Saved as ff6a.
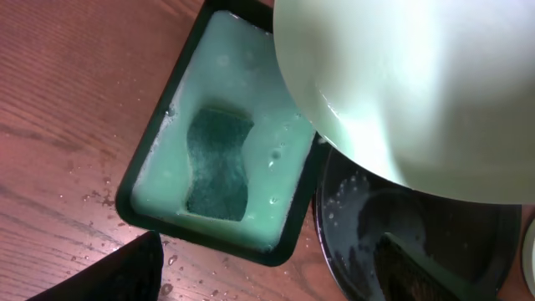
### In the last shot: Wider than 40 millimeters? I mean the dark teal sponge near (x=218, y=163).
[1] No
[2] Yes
2

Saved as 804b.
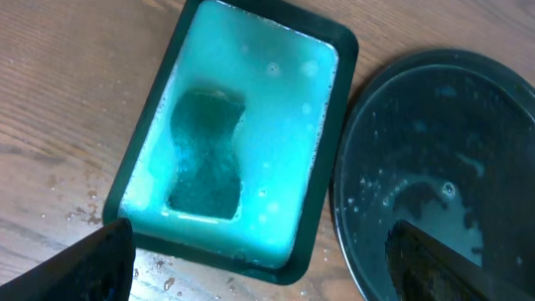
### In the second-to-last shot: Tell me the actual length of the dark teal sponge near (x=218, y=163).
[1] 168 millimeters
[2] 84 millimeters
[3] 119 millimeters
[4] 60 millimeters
3

